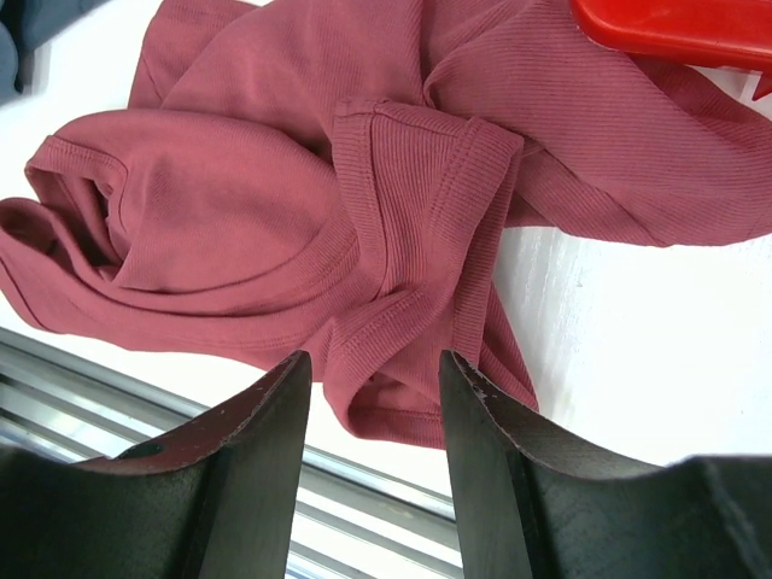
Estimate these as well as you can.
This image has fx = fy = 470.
> Left or right of the gripper: the maroon cloth near (309, 177)?
Left.
> After a 9 inches push forward along its pointing axis, is the end effector still shy of the maroon cloth near (309, 177)?
No
